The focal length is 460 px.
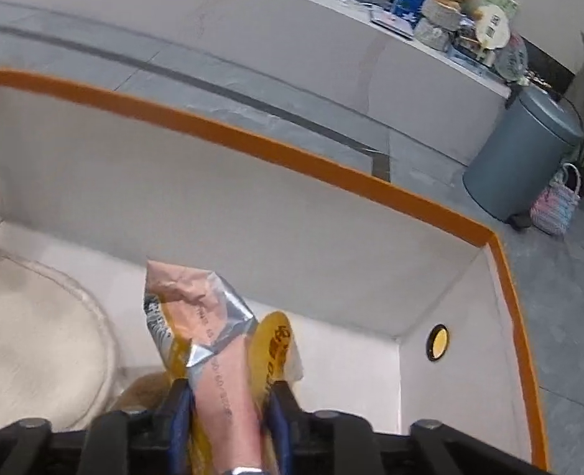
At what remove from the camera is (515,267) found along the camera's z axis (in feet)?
4.045

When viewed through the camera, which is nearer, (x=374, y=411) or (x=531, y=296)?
(x=374, y=411)

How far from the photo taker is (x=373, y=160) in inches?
52.60

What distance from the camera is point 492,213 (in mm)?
1387

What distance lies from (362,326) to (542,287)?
116.1 centimetres

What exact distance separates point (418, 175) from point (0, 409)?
4.409 feet

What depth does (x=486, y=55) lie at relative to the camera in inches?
55.02

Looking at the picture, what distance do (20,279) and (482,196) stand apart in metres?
1.392

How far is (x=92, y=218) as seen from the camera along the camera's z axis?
0.825 ft

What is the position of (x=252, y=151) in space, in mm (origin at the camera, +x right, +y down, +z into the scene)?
(-18, -40, 216)

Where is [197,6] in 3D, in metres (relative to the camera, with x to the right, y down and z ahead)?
(-0.277, -0.737, 1.326)

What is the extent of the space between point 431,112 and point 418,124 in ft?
0.205

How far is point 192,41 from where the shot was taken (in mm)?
1410

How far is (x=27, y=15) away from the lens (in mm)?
1327

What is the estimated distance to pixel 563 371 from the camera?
1008 mm

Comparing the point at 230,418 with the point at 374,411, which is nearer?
the point at 230,418

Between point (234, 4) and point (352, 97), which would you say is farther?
point (352, 97)
